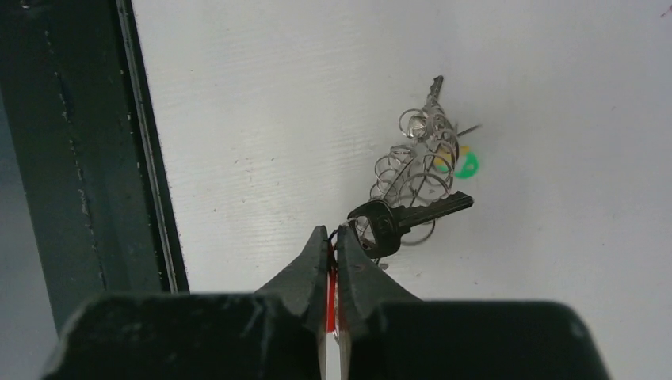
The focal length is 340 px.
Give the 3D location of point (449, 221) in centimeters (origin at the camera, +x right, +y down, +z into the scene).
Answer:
(9.2, 2.3, 27.8)

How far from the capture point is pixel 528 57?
0.835 feet

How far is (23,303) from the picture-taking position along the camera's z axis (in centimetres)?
35.8

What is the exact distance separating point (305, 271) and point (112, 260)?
12.76 inches

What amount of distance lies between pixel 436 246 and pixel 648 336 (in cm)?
17.9

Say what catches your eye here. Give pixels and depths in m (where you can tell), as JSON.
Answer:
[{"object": "bare silver key blade", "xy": [434, 89], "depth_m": 0.267}, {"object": "black-headed key", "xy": [408, 216]}, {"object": "dark rail", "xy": [79, 158], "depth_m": 0.324}]

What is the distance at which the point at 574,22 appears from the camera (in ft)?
0.81

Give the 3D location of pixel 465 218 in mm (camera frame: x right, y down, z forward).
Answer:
(104, 20, 277)

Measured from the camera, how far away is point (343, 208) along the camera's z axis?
11.47 inches

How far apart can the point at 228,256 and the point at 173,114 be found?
5.38 inches

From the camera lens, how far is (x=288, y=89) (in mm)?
285

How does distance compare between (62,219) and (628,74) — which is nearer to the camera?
(628,74)

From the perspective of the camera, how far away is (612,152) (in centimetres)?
25.5

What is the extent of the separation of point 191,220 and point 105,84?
0.15 meters

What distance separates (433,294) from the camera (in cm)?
29.0

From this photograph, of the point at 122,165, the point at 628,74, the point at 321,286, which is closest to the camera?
the point at 321,286

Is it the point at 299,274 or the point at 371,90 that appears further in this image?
the point at 371,90

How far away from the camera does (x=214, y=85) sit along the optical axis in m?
0.29
